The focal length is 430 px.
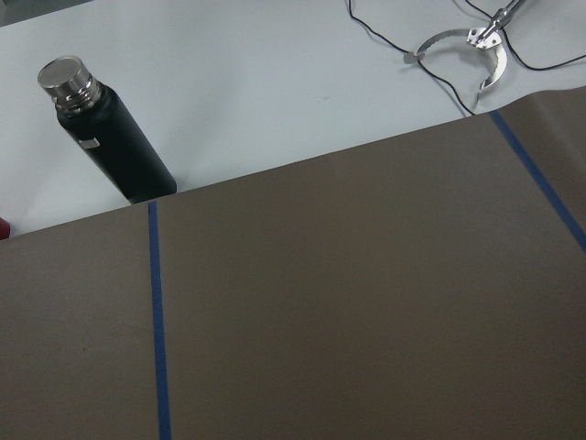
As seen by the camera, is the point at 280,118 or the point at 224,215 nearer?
the point at 224,215

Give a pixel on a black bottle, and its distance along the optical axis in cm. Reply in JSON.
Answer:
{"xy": [110, 137], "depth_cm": 44.3}

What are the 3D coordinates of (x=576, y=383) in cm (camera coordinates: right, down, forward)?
(21.0, 11.9, 31.4)

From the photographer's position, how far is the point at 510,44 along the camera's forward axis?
59.3 cm

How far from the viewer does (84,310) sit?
416 mm

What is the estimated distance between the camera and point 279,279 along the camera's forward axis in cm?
39.4

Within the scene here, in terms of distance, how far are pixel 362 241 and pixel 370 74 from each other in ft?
1.056

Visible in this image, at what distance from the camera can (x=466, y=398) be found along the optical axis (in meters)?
0.323

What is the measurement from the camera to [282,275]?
394 mm

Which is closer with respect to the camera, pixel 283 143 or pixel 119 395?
pixel 119 395

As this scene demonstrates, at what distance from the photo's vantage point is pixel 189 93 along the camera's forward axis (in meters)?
0.660

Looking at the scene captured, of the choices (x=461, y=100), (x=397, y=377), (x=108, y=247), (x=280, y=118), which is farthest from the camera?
(x=280, y=118)

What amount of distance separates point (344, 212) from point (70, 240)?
292mm

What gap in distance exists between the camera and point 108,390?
0.378m

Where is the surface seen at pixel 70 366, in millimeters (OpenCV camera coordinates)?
(-207, 133, 395)

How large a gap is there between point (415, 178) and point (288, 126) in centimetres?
23.8

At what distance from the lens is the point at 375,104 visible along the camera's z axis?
1.917 ft

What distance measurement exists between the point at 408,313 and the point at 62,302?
334mm
